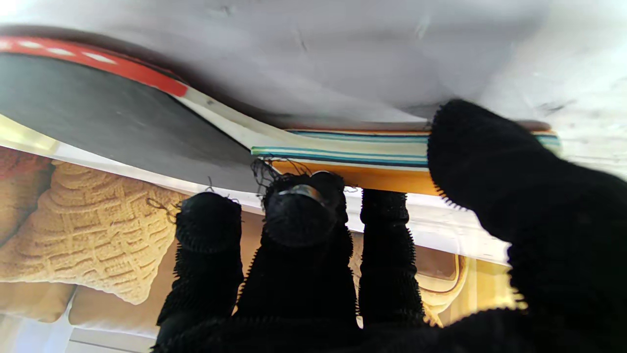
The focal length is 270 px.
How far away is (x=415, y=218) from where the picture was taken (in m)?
0.220

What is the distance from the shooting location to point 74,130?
0.441 feet

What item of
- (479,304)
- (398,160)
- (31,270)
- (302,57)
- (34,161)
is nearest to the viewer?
(302,57)

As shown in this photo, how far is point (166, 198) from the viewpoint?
435 mm

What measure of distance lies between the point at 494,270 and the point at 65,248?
0.727 metres

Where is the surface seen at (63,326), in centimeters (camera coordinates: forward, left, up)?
(36.2, 34.2, -20.6)

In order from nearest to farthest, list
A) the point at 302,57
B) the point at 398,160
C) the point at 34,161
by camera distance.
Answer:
the point at 302,57 < the point at 398,160 < the point at 34,161

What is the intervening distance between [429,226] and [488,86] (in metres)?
0.197

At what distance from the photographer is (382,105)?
8.1 centimetres

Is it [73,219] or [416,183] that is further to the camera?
[73,219]

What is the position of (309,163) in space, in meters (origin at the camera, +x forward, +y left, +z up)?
(0.106, 0.001, 0.005)

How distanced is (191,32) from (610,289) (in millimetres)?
97

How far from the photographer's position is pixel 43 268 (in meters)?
0.373

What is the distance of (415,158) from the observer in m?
0.091

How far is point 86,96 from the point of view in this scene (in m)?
0.098

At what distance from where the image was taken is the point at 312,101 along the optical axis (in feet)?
0.285

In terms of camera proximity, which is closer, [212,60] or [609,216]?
[609,216]

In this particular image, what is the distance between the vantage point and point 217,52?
73 mm

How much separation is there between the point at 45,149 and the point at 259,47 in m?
0.217

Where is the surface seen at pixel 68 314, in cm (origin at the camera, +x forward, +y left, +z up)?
(36.6, 33.9, -19.1)

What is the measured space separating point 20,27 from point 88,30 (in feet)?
0.079

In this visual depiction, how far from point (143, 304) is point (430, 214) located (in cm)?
41.6

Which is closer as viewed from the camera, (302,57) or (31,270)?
(302,57)
